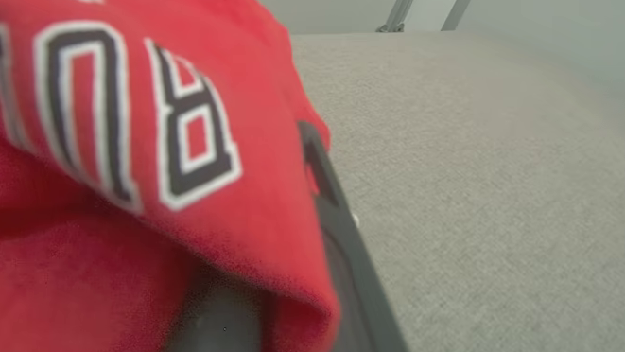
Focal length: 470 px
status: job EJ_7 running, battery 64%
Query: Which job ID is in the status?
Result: EJ_7
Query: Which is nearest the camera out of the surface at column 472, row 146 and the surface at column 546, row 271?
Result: The surface at column 546, row 271
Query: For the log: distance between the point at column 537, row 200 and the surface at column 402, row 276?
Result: Approx. 15.0 centimeters
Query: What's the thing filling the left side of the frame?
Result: It's a piece of red fabric with black and white lettering.
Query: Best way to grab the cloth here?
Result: pinch a loose fold and lift gently
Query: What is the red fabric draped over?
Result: a dark grey plastic edge
